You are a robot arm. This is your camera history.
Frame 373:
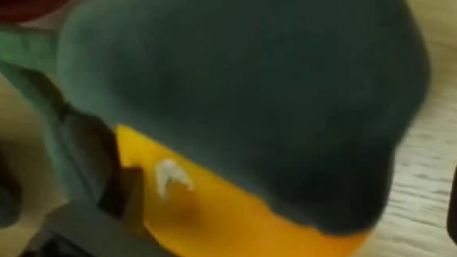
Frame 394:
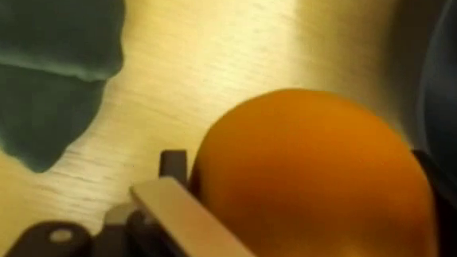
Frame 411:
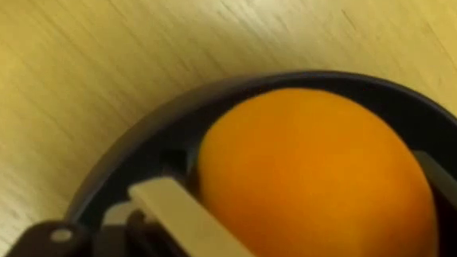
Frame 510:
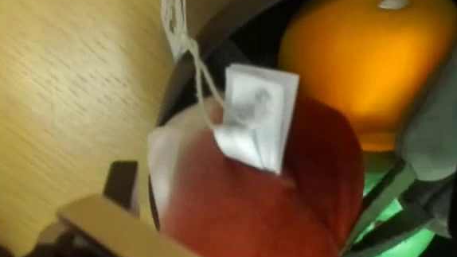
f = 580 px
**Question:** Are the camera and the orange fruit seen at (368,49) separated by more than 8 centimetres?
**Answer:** Yes

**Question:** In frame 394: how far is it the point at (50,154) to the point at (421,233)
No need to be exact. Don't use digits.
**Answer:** Seventeen centimetres

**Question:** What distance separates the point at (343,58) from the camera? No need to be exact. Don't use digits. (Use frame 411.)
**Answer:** Twenty-five centimetres

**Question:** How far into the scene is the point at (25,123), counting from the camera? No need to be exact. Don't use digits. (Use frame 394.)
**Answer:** Twenty-three centimetres

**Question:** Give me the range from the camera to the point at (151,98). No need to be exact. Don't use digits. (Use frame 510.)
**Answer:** Twenty-eight centimetres

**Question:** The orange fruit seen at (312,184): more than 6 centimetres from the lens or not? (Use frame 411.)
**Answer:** Yes

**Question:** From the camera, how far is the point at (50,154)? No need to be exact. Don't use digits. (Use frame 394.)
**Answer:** Twenty-five centimetres

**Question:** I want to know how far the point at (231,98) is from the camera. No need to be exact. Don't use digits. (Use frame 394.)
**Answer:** Twenty-nine centimetres

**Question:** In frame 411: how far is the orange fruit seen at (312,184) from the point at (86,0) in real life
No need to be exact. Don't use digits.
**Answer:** Twelve centimetres

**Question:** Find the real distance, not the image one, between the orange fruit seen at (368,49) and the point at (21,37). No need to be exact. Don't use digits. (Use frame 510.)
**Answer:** Fifteen centimetres

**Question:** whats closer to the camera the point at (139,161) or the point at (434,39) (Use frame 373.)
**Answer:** The point at (139,161)

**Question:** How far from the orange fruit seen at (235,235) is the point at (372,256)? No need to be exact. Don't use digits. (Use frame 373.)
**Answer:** Eight centimetres

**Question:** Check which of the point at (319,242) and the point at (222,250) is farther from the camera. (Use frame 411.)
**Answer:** The point at (319,242)

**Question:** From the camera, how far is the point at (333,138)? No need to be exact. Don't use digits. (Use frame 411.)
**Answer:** Thirteen centimetres

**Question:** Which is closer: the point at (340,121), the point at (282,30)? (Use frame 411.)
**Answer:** The point at (340,121)

